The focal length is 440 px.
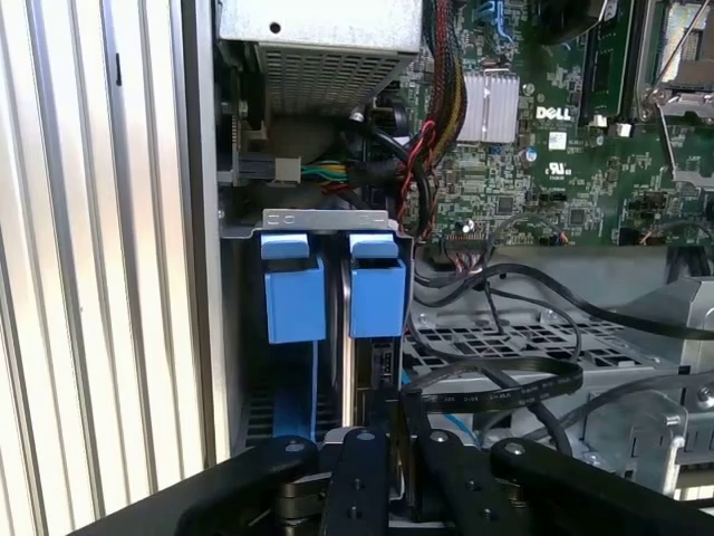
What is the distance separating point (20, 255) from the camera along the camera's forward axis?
0.281 m

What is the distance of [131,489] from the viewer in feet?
1.065

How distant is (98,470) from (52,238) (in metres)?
0.169

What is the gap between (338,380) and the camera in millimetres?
181

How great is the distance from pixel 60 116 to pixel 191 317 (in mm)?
150

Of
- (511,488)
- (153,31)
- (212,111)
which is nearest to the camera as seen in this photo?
(511,488)

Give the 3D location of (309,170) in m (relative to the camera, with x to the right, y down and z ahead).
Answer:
(-0.022, -0.050, 0.212)

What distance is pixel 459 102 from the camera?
0.729 ft

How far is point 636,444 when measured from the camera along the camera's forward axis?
0.220 metres

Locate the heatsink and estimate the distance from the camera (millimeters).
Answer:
(491, 106), 286 millimeters

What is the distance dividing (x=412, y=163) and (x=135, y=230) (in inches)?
7.56

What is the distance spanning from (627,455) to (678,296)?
10.5cm

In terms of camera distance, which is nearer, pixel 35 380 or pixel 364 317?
pixel 364 317

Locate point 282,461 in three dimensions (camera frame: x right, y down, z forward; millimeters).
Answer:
(-16, 42, 98)

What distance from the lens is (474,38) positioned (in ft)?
0.924

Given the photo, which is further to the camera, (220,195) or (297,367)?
(297,367)

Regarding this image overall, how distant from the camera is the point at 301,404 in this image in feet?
0.816

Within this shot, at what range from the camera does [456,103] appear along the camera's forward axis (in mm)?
222
